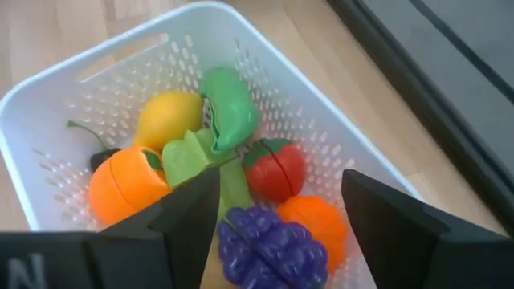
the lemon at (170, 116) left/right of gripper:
left
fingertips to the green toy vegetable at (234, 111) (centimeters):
7.1
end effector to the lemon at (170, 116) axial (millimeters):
82
